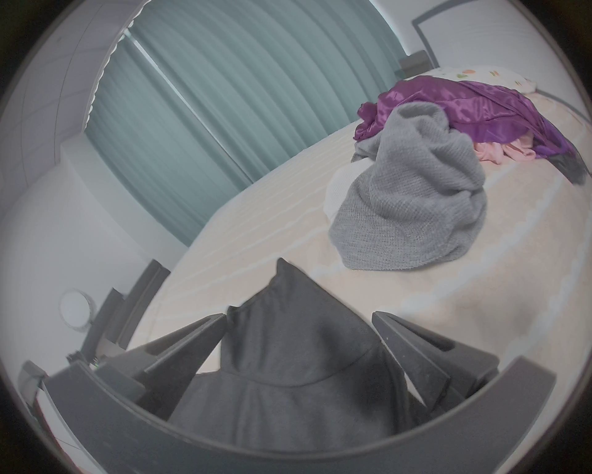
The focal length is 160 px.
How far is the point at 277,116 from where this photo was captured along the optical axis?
3.549 feet

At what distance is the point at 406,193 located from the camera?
0.125m

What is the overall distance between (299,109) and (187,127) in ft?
3.562

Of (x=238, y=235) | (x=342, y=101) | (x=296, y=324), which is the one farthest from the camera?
(x=342, y=101)

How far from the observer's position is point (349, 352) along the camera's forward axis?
103 mm

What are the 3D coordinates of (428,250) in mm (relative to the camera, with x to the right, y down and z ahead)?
(104, 11, 103)

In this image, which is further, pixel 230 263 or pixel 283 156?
pixel 283 156

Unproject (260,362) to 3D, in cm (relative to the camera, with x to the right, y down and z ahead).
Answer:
(-3.7, 12.9, 13.6)

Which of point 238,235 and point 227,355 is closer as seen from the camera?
point 227,355

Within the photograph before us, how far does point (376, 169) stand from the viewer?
0.442 feet

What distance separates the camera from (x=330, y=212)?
243 mm

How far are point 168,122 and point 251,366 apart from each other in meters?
2.031

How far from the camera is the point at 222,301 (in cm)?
27.5

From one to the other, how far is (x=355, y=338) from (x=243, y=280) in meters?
0.229

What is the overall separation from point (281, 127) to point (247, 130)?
0.296 m

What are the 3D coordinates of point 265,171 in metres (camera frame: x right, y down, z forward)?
(-0.277, -0.601, 1.390)

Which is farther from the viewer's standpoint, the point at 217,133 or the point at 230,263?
the point at 217,133

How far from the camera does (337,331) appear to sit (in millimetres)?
118

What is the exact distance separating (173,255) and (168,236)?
1.009 ft

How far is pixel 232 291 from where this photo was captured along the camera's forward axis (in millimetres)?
281

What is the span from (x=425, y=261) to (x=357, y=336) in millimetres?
79

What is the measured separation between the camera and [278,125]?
112.8 cm

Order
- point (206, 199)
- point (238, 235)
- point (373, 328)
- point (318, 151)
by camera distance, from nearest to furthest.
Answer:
point (373, 328) < point (238, 235) < point (318, 151) < point (206, 199)
